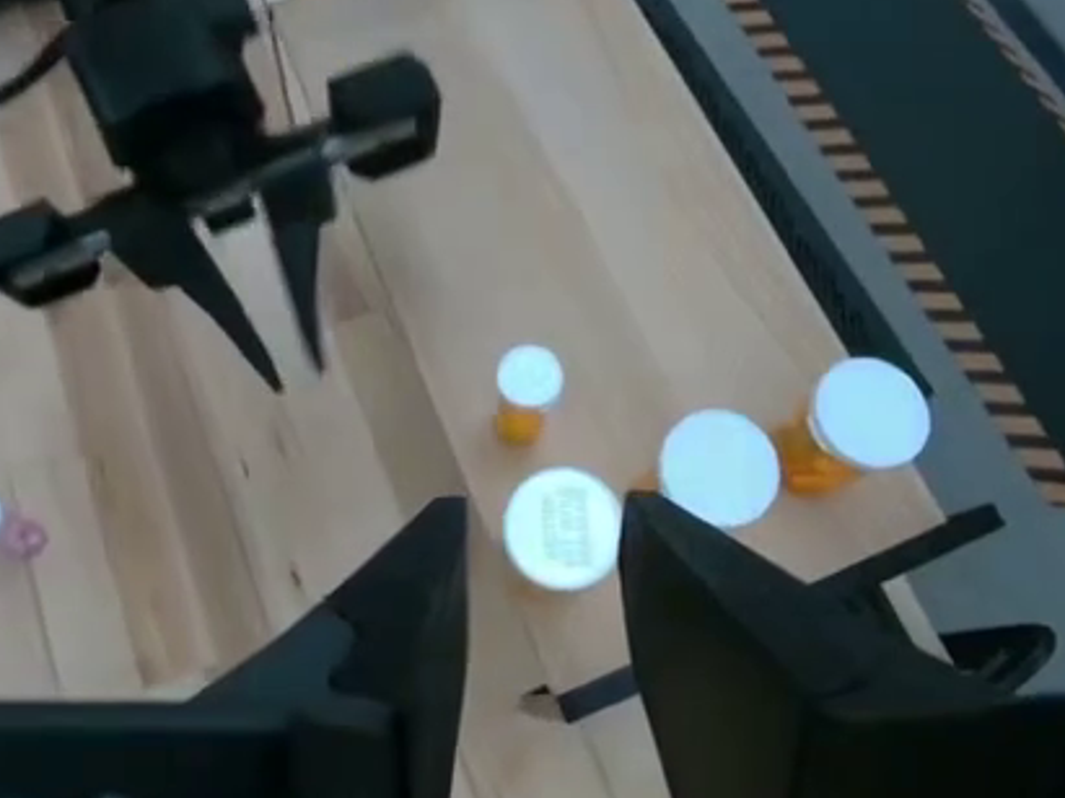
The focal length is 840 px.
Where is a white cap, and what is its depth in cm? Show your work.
Pixel: (563, 522)
Endpoints: (562, 467), (562, 589)
Size in pixels = 589 - 467 = 122 px
Real size ≈ 4.5 cm
Distance = focal length · real size / size in pixels = 840 · 4.5 / 122 = 31.0 cm
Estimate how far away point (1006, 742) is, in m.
0.04
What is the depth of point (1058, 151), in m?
1.65
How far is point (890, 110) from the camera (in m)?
1.67
